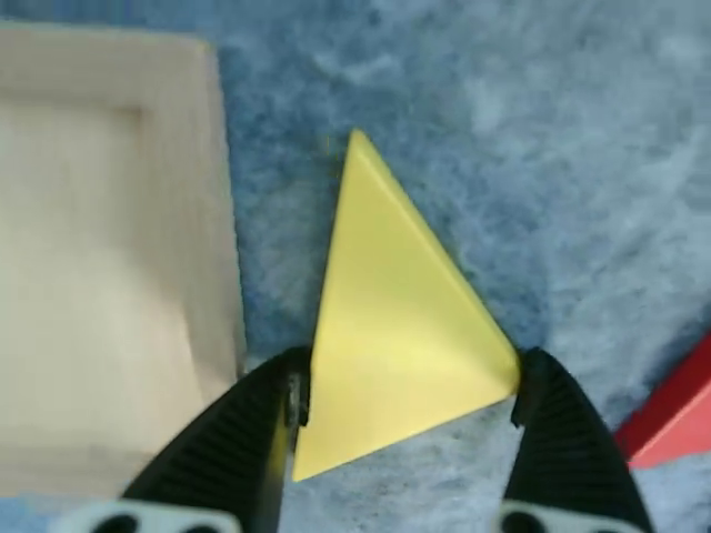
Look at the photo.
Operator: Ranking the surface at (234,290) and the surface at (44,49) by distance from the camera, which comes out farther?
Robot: surface at (234,290)
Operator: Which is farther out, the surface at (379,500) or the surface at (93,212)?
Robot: surface at (379,500)
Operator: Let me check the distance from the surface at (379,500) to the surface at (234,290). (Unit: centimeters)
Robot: 8.6
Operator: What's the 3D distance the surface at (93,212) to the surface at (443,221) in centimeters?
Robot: 6.9
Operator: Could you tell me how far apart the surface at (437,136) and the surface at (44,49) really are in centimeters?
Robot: 6.4
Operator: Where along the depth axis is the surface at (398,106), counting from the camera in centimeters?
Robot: 8.6
